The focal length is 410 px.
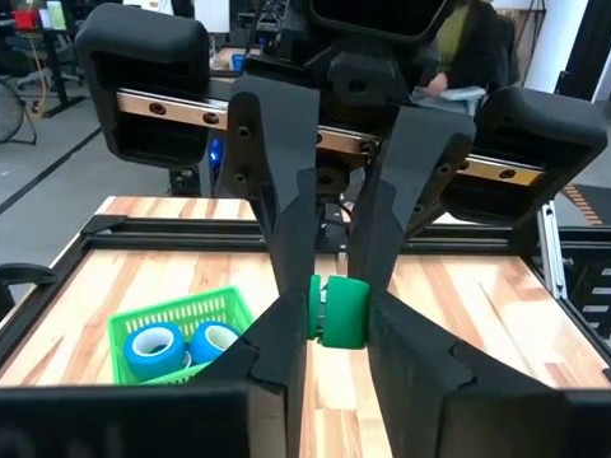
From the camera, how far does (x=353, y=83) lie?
0.151 m

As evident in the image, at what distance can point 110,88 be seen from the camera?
145 millimetres

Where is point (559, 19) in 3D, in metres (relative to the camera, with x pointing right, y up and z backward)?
(2.521, 2.079, -4.083)

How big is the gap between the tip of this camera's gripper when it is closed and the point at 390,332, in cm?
2.9

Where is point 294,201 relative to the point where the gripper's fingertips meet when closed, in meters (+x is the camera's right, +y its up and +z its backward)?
(-0.013, 0.029, -0.019)

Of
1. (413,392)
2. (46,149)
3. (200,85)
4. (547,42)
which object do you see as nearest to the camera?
(413,392)

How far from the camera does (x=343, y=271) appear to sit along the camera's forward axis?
645 mm

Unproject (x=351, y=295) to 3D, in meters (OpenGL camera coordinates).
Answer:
(0.012, -0.017, -0.103)

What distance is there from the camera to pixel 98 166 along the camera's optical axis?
3106 millimetres

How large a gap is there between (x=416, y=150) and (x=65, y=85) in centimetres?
563.7

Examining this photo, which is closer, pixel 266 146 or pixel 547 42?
pixel 266 146

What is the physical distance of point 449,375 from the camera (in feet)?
0.202

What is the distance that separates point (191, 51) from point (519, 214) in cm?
15.2

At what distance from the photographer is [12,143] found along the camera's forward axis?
3450mm

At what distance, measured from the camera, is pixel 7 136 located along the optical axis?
10.667 feet

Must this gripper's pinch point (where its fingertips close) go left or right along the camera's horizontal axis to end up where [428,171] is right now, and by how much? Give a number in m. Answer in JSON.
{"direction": "right", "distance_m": 0.031}

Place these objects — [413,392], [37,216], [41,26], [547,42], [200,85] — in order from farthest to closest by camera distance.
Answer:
1. [547,42]
2. [41,26]
3. [37,216]
4. [200,85]
5. [413,392]

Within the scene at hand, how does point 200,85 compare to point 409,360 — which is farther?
point 200,85

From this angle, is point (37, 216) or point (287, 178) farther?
point (37, 216)

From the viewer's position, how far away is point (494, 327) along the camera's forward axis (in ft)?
1.809

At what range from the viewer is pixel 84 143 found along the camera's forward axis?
3511mm

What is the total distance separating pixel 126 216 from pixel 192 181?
187.7 centimetres

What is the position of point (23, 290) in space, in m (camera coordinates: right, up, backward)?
(-0.398, -0.087, -0.573)

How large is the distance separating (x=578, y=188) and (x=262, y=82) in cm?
348.5

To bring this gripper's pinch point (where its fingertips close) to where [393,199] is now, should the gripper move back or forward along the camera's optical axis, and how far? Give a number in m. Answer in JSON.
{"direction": "forward", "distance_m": 0.024}

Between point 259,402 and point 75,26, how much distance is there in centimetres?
466.8

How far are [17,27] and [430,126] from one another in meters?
4.761
